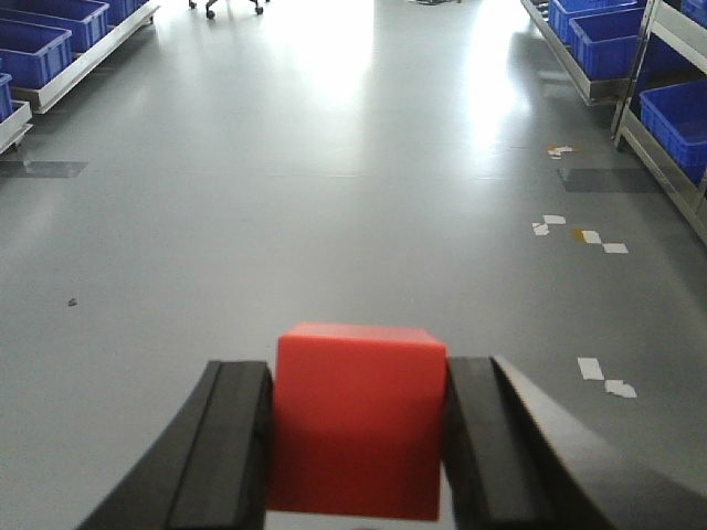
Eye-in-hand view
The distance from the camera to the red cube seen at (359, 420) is 10.5 cm.
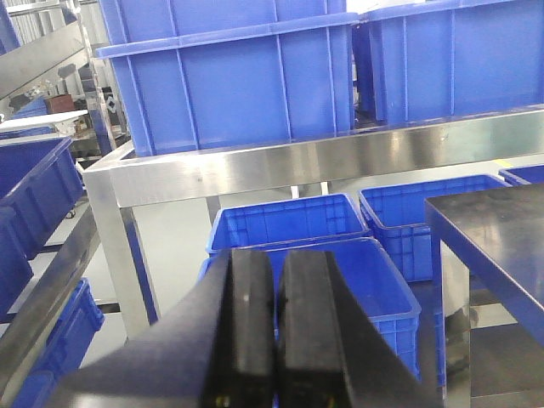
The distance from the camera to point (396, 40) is 57.3 cm.
